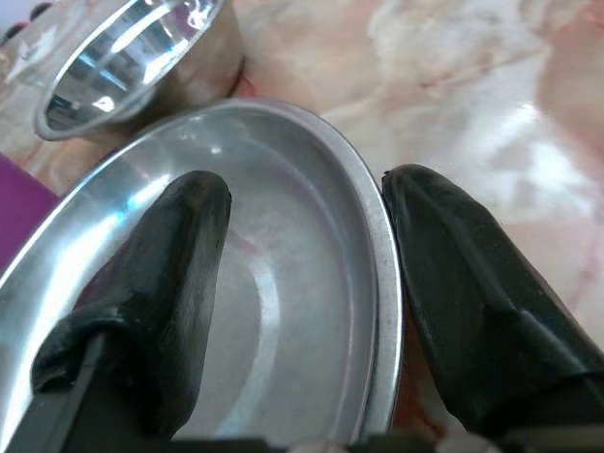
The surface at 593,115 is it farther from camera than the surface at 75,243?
No

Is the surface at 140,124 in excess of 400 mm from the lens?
No

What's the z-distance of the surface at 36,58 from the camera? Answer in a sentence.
That's 454 mm.

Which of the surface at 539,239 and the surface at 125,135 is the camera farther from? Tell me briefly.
Probably the surface at 125,135.

